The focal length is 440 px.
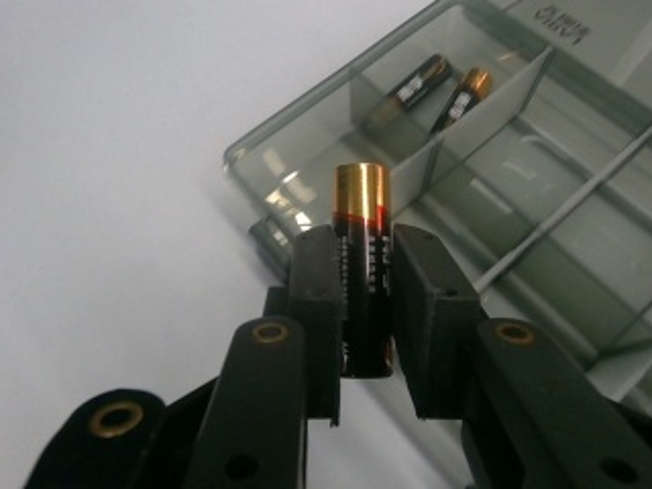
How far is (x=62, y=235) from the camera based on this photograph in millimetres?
205

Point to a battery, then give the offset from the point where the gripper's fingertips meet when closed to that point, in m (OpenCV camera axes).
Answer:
[361,267], offset (0.000, -0.001, -0.011)

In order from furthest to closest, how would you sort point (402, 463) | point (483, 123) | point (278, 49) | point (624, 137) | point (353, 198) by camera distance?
1. point (278, 49)
2. point (624, 137)
3. point (483, 123)
4. point (402, 463)
5. point (353, 198)

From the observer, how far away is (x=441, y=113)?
0.656 ft

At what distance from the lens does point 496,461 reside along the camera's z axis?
0.064 metres

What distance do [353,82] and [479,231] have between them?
8.2 cm

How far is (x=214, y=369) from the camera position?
0.178 metres

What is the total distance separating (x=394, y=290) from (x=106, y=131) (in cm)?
19.3

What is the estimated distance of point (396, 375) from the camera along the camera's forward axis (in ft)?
0.562

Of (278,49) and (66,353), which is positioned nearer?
(66,353)

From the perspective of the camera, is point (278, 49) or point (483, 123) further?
point (278, 49)

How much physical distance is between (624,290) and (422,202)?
8.7 cm

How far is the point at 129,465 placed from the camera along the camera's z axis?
0.050 metres

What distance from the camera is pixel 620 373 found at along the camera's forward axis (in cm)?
14.0

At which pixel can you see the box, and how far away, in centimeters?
(604, 235), 18.5 centimeters

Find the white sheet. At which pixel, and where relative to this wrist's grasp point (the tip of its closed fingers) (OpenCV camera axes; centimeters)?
(43,204), offset (-14.5, -2.6, 10.0)

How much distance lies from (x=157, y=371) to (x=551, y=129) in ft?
0.670

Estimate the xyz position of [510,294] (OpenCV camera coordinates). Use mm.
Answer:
(74, 20, 178)

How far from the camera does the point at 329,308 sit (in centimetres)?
7.7

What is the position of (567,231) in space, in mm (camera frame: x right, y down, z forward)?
(101, -6, 187)
